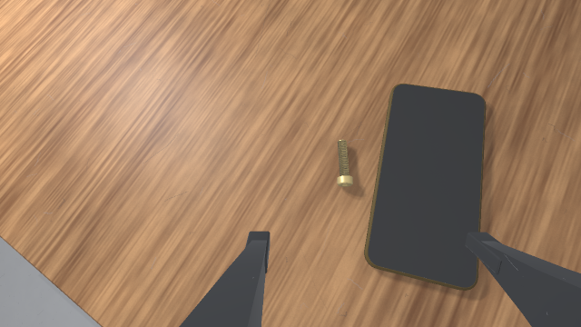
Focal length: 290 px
Based on this photo, what's the distance between the bolt at (343, 165) and the phone at (428, 186)? -> approximately 6.7 cm
Pick the farther one: the spot at (115, 88) or the spot at (402, 320). -> the spot at (115, 88)
Say the depth of the phone at (428, 186). -> approximately 22.2 cm
Can you tell if the spot at (470, 265) is more than 40 cm away from the camera? -> no
From this vantage point, how far off is the spot at (271, 242)? -> approximately 23.0 cm
